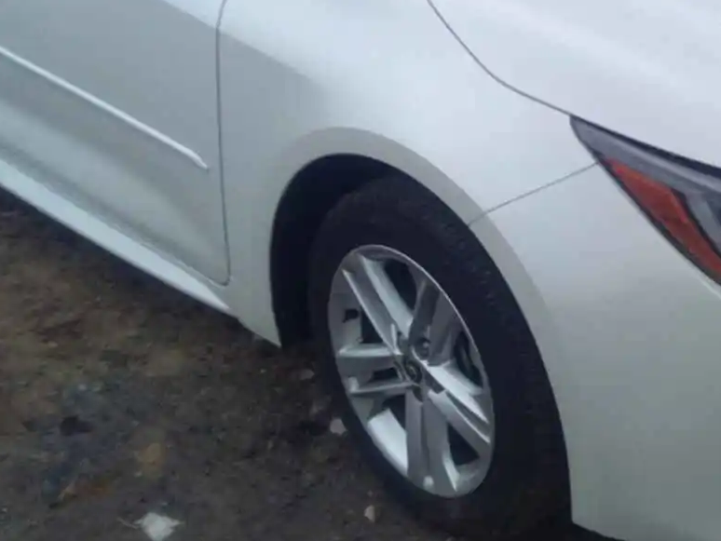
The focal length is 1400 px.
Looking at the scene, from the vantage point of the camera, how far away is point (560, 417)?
93.8 inches

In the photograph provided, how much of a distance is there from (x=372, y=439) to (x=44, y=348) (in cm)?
111

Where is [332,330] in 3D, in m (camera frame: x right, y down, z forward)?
(-0.05, 0.12, 2.92)

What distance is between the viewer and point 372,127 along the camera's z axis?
98.6 inches

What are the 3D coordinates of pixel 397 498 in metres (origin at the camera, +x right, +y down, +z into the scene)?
(0.08, 0.46, 2.91)

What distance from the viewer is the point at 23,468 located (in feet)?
10.6

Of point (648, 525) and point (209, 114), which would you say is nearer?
point (648, 525)

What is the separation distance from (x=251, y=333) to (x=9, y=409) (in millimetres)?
571

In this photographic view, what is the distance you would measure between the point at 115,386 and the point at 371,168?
46.0 inches

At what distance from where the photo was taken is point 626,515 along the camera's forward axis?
2.37 m

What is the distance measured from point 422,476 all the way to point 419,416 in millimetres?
130

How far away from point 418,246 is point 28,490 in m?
1.14

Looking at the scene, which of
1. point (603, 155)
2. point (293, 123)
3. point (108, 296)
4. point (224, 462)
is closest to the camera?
point (603, 155)

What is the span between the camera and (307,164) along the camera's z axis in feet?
8.89

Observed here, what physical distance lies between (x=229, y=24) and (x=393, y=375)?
77cm

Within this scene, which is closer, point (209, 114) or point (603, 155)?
point (603, 155)

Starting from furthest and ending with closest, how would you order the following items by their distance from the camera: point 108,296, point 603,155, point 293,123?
point 108,296, point 293,123, point 603,155

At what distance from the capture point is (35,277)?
4.05m

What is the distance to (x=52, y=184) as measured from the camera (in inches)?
146

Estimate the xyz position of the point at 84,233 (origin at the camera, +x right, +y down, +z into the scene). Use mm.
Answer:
(-672, -98, 3595)

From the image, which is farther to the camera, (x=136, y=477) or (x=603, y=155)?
(x=136, y=477)

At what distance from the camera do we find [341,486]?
307 centimetres

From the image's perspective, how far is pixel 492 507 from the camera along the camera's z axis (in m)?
2.63
